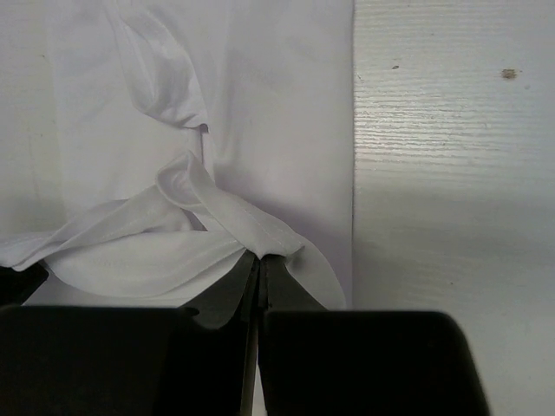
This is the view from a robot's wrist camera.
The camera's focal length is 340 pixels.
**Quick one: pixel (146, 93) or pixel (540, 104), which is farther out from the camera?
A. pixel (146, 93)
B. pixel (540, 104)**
A. pixel (146, 93)

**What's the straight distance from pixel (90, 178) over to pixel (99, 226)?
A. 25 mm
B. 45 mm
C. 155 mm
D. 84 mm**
D. 84 mm

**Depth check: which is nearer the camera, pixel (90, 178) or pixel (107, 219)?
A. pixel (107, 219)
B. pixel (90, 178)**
A. pixel (107, 219)

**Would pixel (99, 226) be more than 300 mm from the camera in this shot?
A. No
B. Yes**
A. No

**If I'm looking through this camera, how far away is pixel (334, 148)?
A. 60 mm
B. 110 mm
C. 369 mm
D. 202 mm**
D. 202 mm

